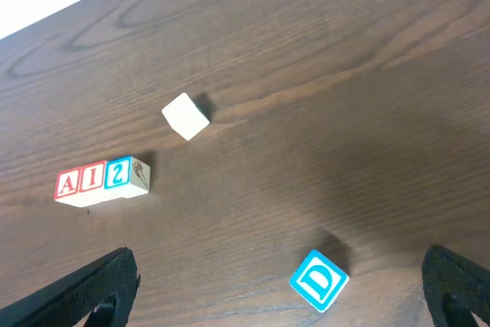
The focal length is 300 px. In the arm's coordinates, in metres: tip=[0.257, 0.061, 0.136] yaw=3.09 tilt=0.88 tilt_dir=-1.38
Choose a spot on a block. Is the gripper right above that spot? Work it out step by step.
Block: at (318, 281)
Spot straight below the gripper: (325, 282)
Error right in the image ≈ -0.004 m
Error up in the image ≈ 0.001 m
Image right, in the arm's axes = (cos(yaw), sin(yaw)) = (cos(3.09), sin(3.09)) = (-0.999, 0.052)
Image up, in the arm's axes = (-sin(yaw), cos(yaw)) = (-0.052, -0.999)
Move = error right * image right + error up * image up = -0.004 * (-0.999, 0.052) + 0.001 * (-0.052, -0.999) = (0.004, -0.001) m
Target = tip + move = (0.257, 0.061) + (0.004, -0.001) = (0.261, 0.060) m
Length of the move = sqrt(0.004^2 + (-0.001)^2) = 0.004 m
Lined up (within 0.02 m)? 0.004 < 0.02, so yes
